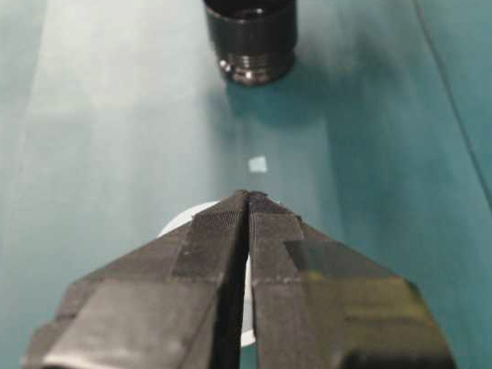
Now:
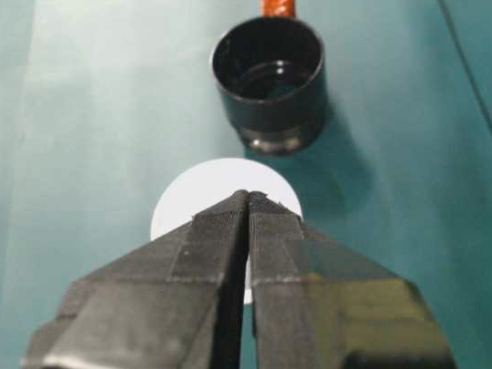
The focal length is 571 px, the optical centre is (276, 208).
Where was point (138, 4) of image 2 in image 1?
[142, 43]
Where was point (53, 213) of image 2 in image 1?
[48, 244]
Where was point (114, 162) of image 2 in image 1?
[111, 197]
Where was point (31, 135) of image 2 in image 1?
[29, 166]
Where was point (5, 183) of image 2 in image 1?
[1, 212]
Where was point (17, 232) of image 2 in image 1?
[10, 262]
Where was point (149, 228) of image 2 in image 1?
hidden
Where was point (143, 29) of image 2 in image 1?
[146, 68]
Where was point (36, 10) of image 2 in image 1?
[42, 44]
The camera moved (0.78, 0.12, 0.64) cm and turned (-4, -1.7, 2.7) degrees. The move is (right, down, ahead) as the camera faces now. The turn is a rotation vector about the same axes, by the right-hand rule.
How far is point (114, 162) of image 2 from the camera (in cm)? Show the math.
In image 1: (111, 197)
Lens distortion: small
With the camera's turn undone = (111, 197) rotated by (4, 1.7, -2.7) degrees = (127, 165)
Disparity in x = 127 - 114 = 13 px
Pixels from centre = 127 - 276 = -149 px
Depth = (focal length * move right - pixels from centre * move ahead) / disparity = (571 * 0.78 - (-149) * 0.64) / 13 = (445.38 - (-95.36)) / 13 = 540.74 / 13 = 41.6 cm
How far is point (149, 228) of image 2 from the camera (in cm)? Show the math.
In image 1: hidden, so can't triangulate
Depth ~ 38.2 cm
